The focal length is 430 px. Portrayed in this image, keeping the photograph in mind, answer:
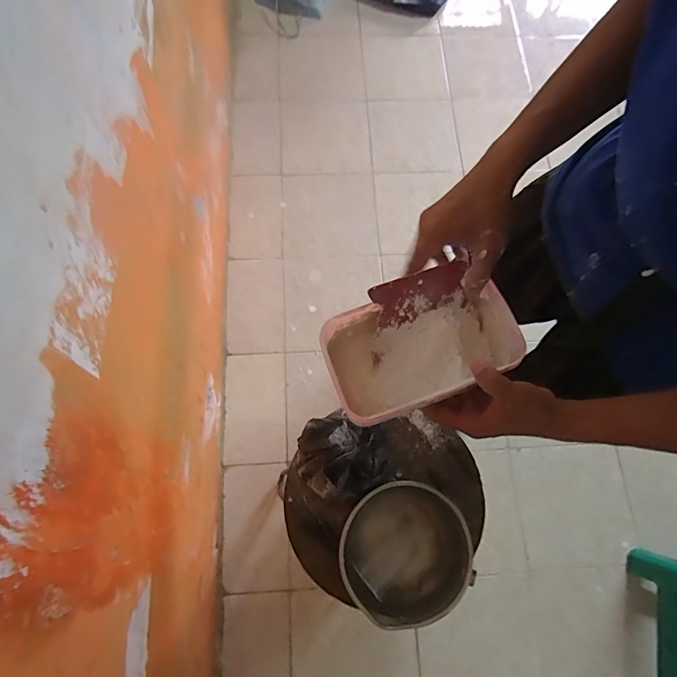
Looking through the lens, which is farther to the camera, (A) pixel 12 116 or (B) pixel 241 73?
(B) pixel 241 73

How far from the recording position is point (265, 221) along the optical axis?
1.38m

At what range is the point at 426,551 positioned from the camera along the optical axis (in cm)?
66.9

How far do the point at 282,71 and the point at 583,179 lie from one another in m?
1.43

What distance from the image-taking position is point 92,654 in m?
0.45

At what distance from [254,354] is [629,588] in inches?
45.21

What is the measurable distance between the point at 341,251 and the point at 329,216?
13.6 centimetres

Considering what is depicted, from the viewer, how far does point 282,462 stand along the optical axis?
114.2 centimetres

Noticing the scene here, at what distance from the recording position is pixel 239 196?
1.40 m

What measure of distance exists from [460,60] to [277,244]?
106.0 centimetres

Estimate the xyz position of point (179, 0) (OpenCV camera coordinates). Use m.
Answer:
(-0.447, -0.951, 1.213)

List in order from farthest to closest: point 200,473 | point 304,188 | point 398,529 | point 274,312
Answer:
1. point 304,188
2. point 274,312
3. point 200,473
4. point 398,529

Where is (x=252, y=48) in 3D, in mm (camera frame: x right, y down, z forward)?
(-326, -1095, 1623)

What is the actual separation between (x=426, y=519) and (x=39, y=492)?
0.54 meters

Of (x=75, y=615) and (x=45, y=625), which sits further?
(x=75, y=615)

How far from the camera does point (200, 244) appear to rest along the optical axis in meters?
0.99

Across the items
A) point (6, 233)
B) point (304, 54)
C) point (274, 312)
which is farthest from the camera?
point (304, 54)

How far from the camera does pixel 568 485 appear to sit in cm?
114.6

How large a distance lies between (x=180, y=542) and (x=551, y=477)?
36.69 inches

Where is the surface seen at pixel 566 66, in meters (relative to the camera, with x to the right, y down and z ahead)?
(0.200, -0.238, 0.377)

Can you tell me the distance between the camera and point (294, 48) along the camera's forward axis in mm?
1618

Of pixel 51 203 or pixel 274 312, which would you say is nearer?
pixel 51 203

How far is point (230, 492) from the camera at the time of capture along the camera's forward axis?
112.1cm
